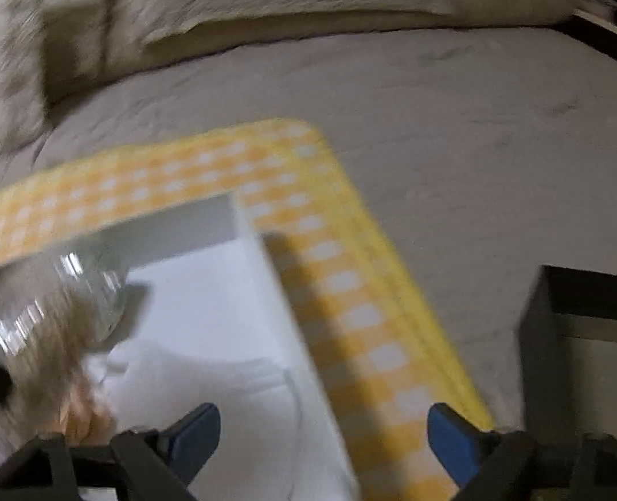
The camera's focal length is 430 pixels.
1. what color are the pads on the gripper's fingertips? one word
blue
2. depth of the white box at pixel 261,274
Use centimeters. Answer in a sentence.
The white box at pixel 261,274 sits 30.6 centimeters from the camera.
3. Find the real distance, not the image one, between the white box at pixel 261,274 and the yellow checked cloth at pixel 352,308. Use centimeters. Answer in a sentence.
The estimated distance from the yellow checked cloth at pixel 352,308 to the white box at pixel 261,274 is 7.3 centimeters.
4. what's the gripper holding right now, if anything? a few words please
nothing, the jaws are open
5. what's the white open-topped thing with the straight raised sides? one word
box
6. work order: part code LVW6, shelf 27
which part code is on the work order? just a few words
LVW6
